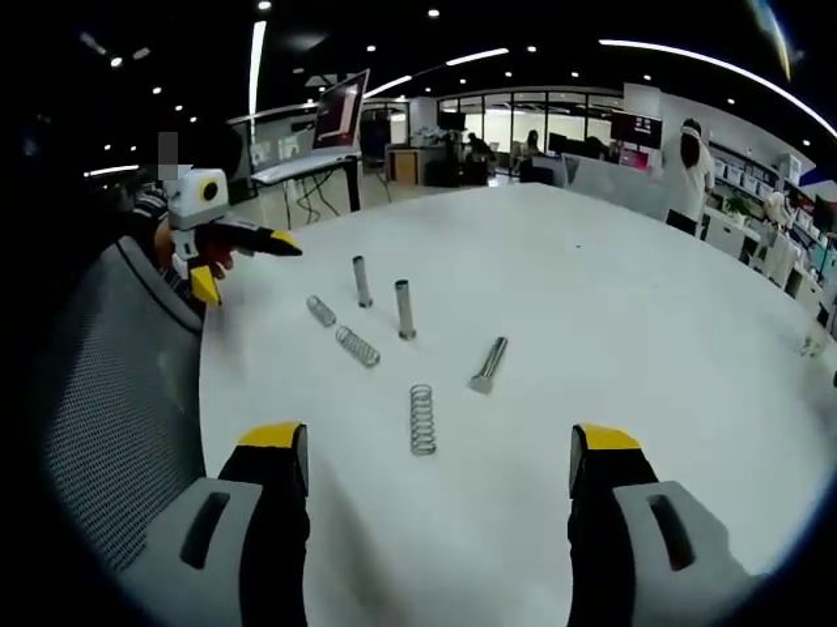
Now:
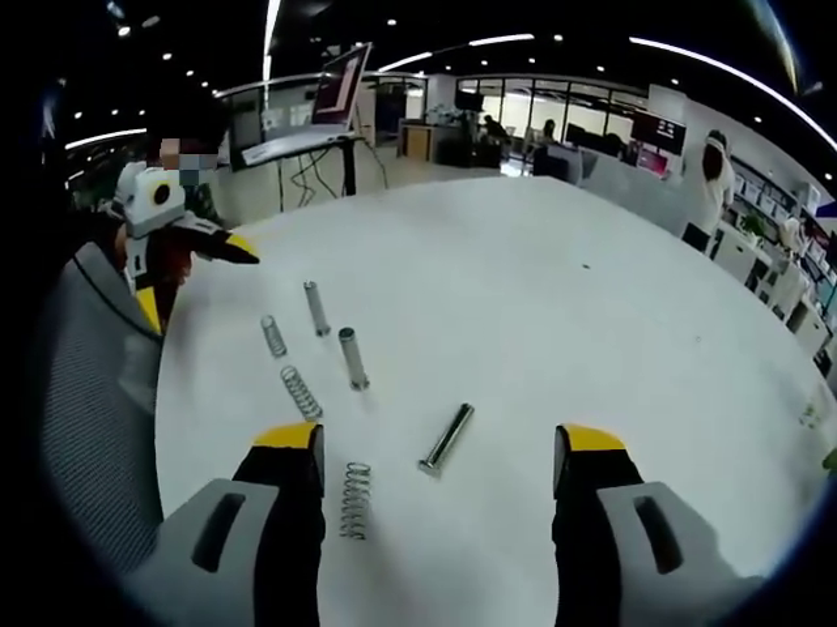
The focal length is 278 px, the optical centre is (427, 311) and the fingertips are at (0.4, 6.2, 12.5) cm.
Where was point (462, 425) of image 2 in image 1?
[501, 351]
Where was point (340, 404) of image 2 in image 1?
[393, 349]
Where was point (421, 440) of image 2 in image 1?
[469, 367]
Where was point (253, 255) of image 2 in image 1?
[296, 248]
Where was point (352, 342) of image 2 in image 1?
[406, 292]
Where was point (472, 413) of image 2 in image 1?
[506, 343]
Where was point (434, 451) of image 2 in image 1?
[484, 368]
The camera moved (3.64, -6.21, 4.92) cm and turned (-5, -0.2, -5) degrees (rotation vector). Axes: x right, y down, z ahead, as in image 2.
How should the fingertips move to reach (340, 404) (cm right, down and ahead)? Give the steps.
Match in image 1: (393, 349)
Lens distortion: too large to triangulate
Estimated depth ≈ 20.1 cm
Right of the camera ≈ -6.8 cm
Down from the camera ≈ 7.2 cm
From the fingertips = (right, down, depth) − fingertips = (-6.8, 7.2, 20.1) − (0.4, 6.2, 12.5) = (-7.2, 1.0, 7.6) cm
If I closed now, would that point be between the fingertips? no
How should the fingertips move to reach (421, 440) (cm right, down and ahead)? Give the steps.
Match in image 1: (469, 367)
Lens distortion: too large to triangulate
Estimated depth ≈ 18.1 cm
Right of the camera ≈ -0.4 cm
Down from the camera ≈ 9.1 cm
From the fingertips = (right, down, depth) − fingertips = (-0.4, 9.1, 18.1) − (0.4, 6.2, 12.5) = (-0.8, 2.9, 5.6) cm
If I closed now, would that point be between the fingertips? no
